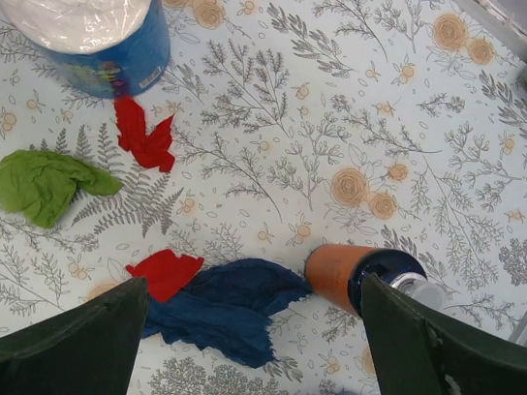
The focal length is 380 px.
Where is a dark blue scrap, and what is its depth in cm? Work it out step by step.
Pixel: (222, 310)
Endpoints: (216, 348), (240, 260)
Size in the image = √((240 - 216)² + (348 - 260)²) = 91 px
Real size ≈ 8.6 cm
Depth = focal length · real size / size in the image = 380 · 8.6 / 91 = 35.9 cm
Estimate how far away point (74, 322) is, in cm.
9.6
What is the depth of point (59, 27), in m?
0.255
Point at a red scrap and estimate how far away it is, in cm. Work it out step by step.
Pixel: (148, 149)
Endpoints: (119, 134), (169, 133)
Size in the image = √((169 - 119)² + (134 - 133)²) = 50 px
Real size ≈ 4.8 cm
Depth = focal length · real size / size in the image = 380 · 4.8 / 50 = 36.5 cm
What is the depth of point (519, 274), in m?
0.417
